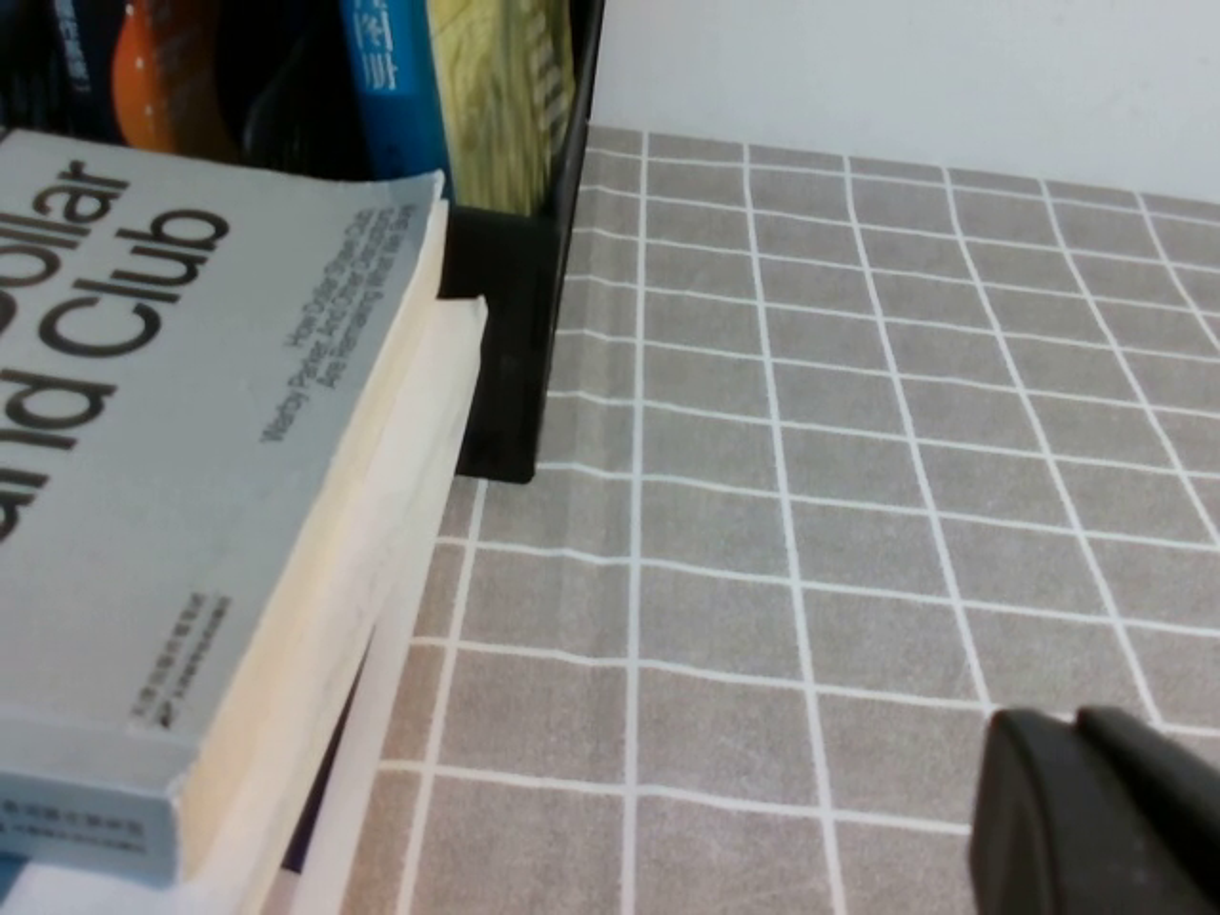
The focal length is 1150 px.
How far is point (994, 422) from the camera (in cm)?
43.0
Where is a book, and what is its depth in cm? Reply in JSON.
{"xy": [214, 323], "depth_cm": 24.4}
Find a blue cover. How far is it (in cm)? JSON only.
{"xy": [387, 29], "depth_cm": 33.6}
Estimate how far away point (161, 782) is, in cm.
16.4
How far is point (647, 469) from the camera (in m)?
0.381
